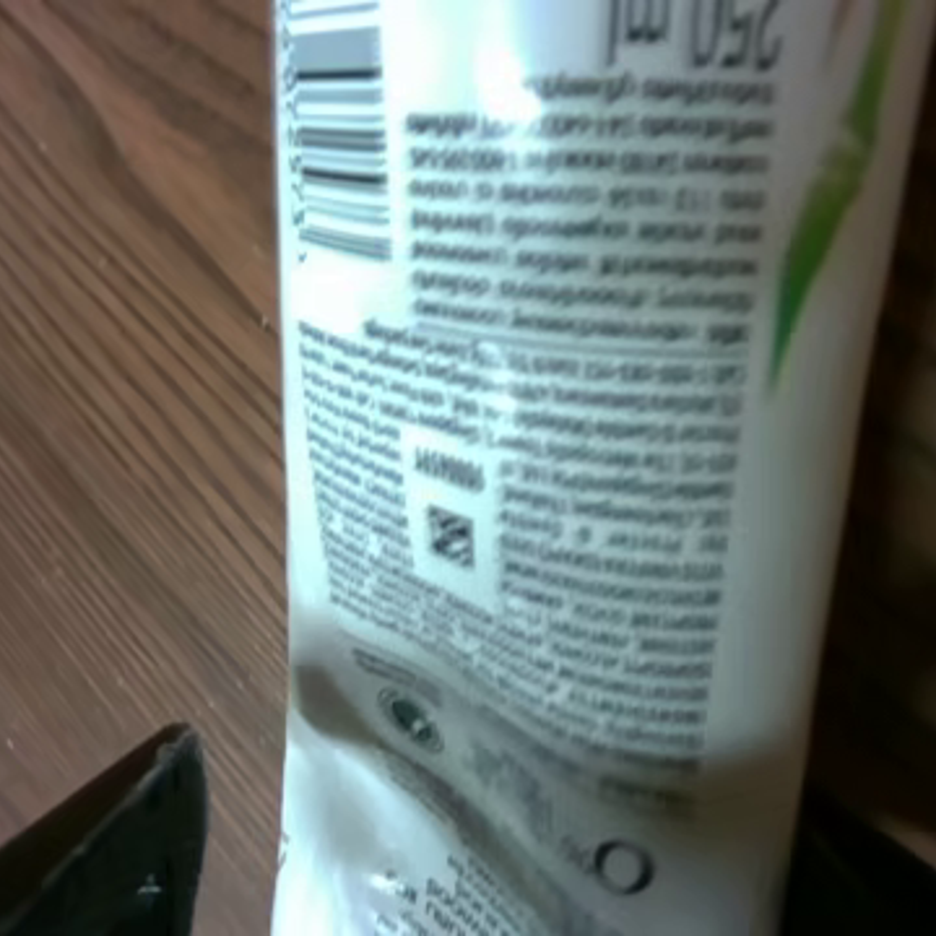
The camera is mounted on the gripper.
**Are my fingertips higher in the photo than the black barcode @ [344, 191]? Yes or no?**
No.

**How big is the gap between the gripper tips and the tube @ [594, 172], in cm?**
Something like 6.9 cm.

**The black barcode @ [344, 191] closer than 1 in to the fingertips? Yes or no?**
no

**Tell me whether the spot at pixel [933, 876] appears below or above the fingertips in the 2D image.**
In the 2D image, the spot at pixel [933, 876] is below the fingertips.

